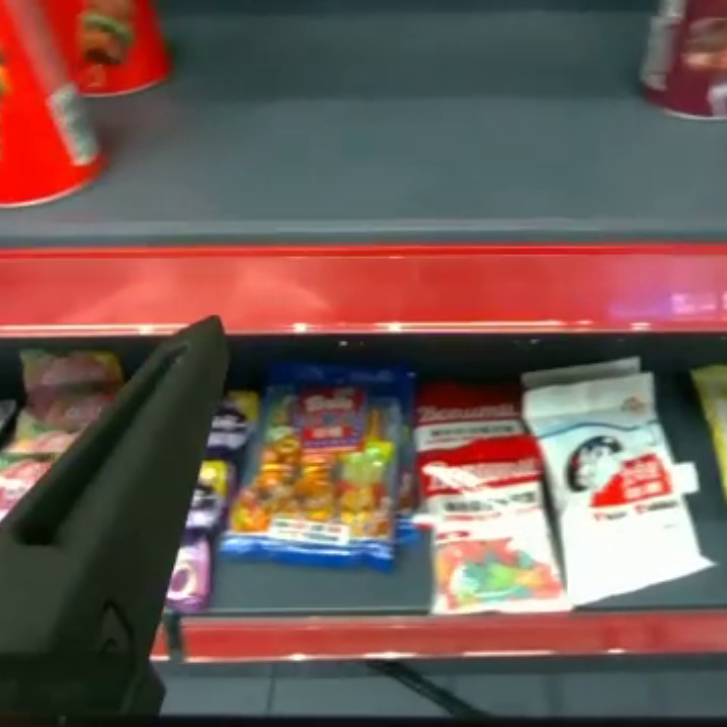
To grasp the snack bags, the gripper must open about 10.6 centimetres.
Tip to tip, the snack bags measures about 16.2 centimetres.
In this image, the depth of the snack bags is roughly 63.6 centimetres.
